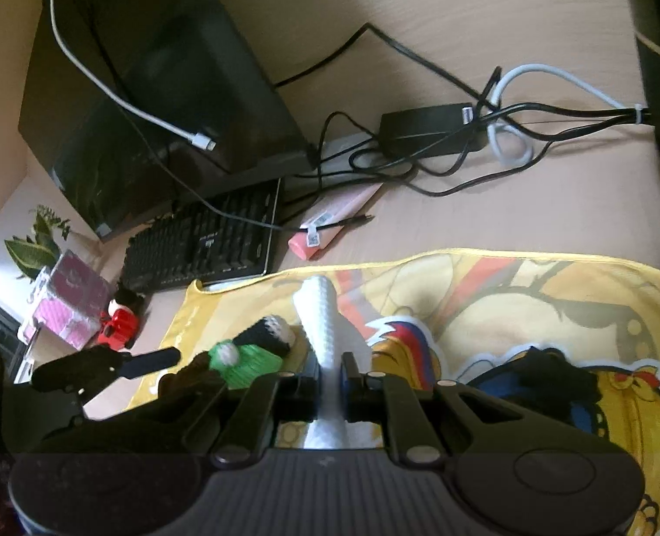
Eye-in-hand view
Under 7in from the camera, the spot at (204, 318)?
no
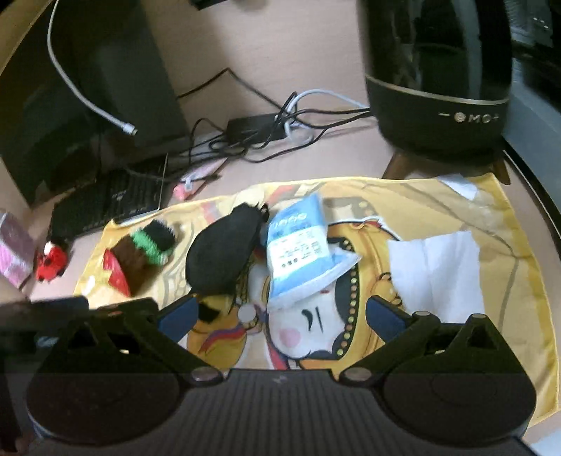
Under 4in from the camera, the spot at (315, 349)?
no
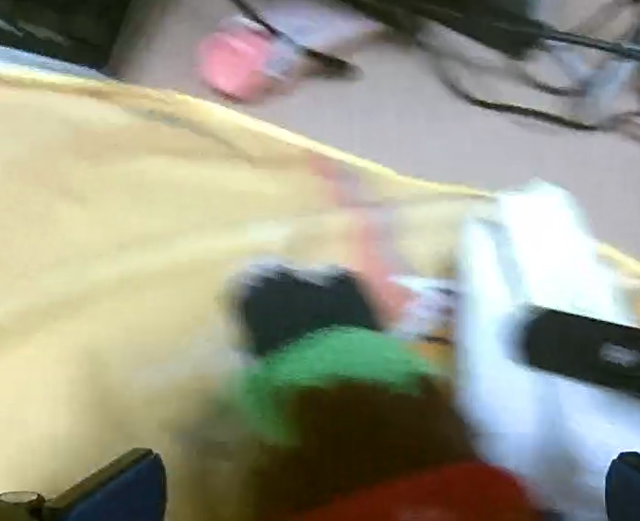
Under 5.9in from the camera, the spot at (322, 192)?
no
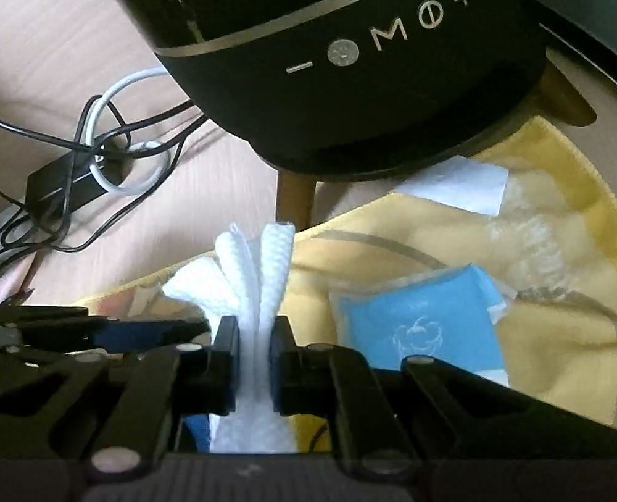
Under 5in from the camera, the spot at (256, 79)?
no
